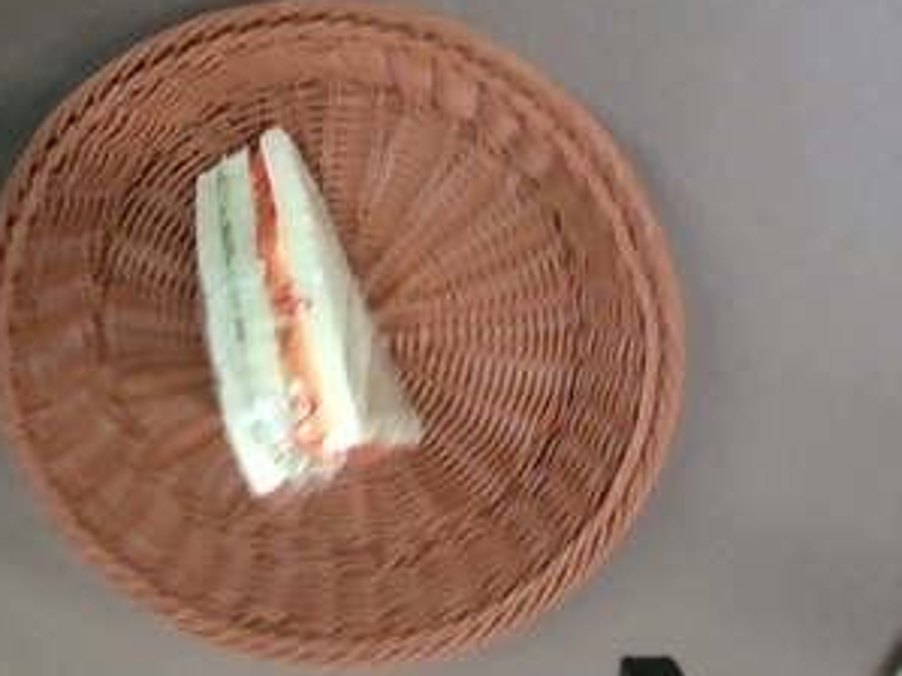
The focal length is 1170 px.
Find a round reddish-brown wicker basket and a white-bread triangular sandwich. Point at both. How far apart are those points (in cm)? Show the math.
Round reddish-brown wicker basket: pixel (490, 212), depth ≈ 50.2 cm
White-bread triangular sandwich: pixel (315, 402), depth ≈ 42.0 cm
Gap in the image plane ≈ 10.0 cm
Depth gap = 50.2 − 42.0 = 8.2 cm
Total distance = √(gap in the image plane² + depth gap²) = √(10.0² + 8.2²) = 12.9 cm
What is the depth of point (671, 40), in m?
0.492
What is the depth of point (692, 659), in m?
0.577
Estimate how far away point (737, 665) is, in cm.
57.6
